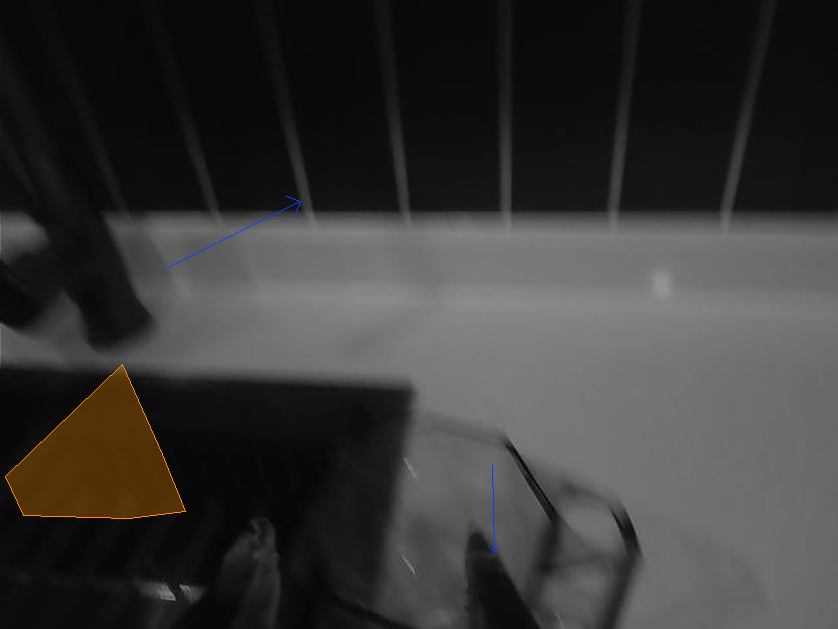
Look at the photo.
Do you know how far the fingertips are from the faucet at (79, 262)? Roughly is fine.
About 38 centimeters from the faucet at (79, 262).
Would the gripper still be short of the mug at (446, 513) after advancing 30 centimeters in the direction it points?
No.
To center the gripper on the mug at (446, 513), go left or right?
I'd say right.
